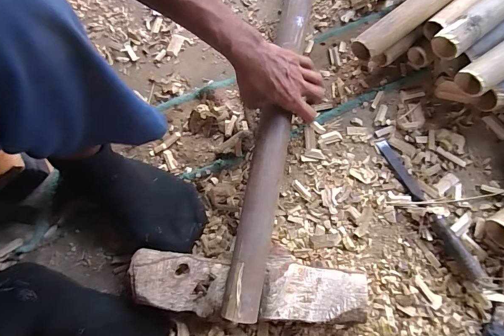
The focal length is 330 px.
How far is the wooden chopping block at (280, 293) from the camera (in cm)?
48.0
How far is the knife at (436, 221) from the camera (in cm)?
53.3
